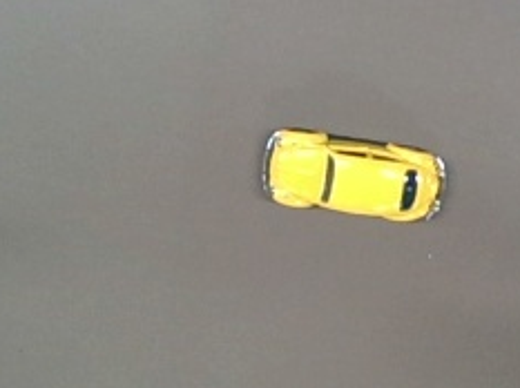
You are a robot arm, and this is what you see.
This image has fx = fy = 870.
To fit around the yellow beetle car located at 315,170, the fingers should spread two inches.
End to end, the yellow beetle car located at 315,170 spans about four inches.
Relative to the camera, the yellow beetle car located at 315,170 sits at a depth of twenty-one inches.
